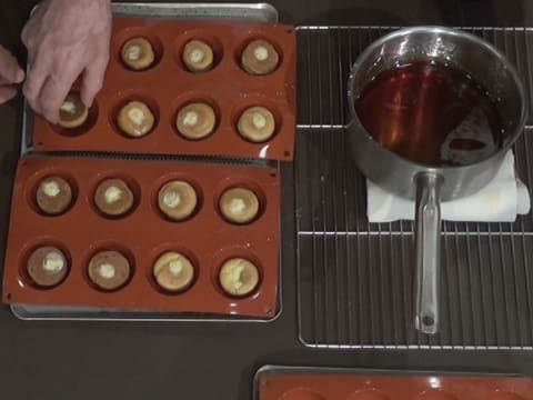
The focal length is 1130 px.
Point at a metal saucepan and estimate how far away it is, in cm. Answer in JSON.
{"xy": [421, 173], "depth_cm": 116.8}
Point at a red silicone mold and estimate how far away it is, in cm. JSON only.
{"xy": [184, 91], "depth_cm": 130.7}
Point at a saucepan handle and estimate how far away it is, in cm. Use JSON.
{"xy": [428, 251], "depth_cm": 114.5}
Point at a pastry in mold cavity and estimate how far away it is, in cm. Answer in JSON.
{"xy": [47, 266], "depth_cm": 123.8}
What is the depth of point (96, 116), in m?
1.307
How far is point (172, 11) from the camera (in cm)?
138.0
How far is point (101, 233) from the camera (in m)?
1.247
